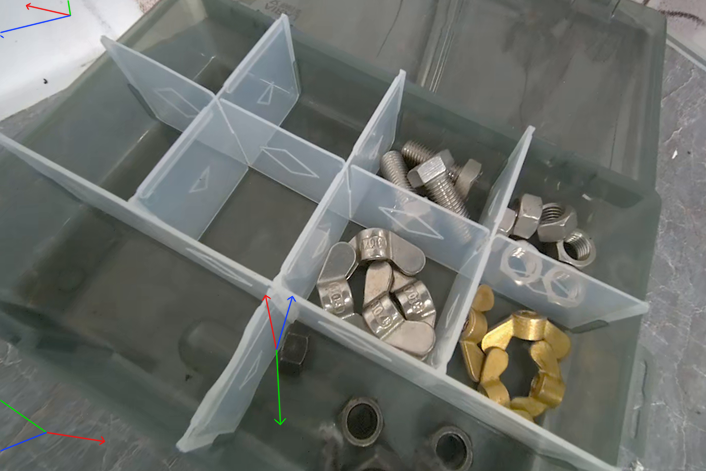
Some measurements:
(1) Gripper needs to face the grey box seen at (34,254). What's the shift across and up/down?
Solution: 18.3 cm left, 0.7 cm up
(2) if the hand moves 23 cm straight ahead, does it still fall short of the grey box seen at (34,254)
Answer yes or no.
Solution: No
